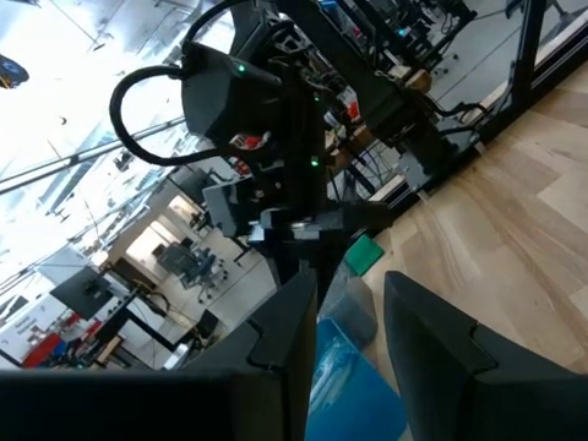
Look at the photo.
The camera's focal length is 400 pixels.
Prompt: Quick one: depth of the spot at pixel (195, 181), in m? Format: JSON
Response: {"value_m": 5.156}

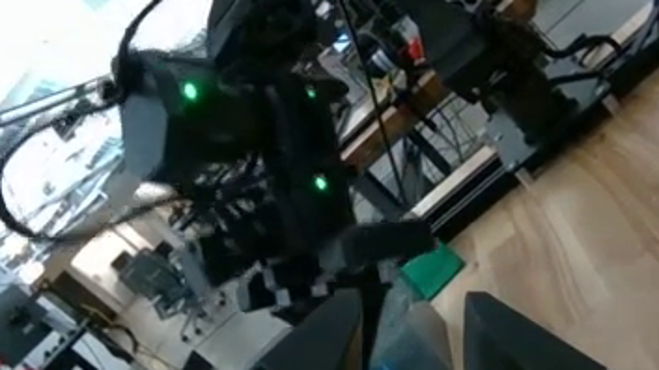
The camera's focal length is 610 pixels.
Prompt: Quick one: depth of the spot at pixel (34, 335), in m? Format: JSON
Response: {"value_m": 3.881}

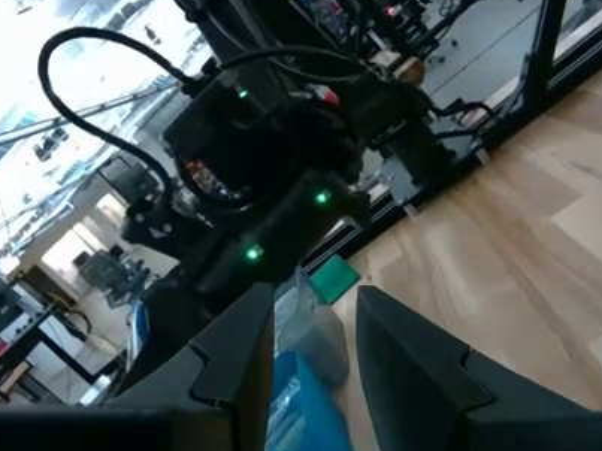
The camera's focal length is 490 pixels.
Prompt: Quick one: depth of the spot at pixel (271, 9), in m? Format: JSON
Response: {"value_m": 0.484}

